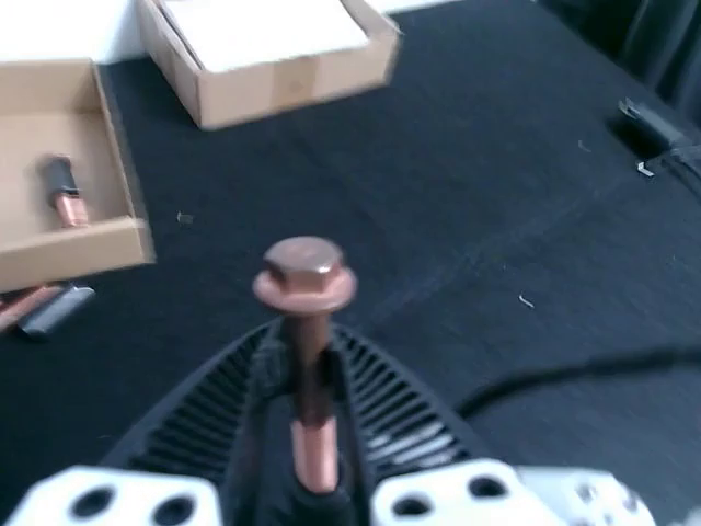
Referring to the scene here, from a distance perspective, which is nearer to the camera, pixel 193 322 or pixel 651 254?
pixel 193 322

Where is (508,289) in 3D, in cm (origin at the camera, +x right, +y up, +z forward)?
(11.5, -2.3, 34.2)

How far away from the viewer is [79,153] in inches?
12.54

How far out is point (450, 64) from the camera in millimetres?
468

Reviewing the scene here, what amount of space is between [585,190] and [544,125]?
0.075m

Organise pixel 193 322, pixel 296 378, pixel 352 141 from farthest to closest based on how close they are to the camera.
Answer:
pixel 352 141 > pixel 193 322 > pixel 296 378

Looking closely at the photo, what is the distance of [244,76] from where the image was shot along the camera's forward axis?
0.354 meters

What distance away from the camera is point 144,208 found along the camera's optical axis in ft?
1.012

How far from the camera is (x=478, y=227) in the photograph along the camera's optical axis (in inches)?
14.43

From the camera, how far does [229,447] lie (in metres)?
0.087

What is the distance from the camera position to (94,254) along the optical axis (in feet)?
0.879

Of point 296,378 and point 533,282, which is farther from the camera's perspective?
point 533,282

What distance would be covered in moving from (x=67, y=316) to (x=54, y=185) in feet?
0.252

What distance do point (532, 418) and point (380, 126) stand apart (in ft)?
0.785

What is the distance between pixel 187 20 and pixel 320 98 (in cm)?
11.1

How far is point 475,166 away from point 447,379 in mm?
186

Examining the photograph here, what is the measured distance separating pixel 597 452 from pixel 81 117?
0.384 m

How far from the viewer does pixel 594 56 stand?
54.8 centimetres

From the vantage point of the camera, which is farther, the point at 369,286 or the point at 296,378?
the point at 369,286

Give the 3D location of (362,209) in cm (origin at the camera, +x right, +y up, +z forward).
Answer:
(1.5, 3.3, 35.0)

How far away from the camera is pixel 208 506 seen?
0.070 metres

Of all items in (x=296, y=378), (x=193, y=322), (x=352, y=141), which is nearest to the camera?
(x=296, y=378)

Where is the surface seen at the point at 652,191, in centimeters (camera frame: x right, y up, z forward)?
(27.6, 5.7, 44.2)
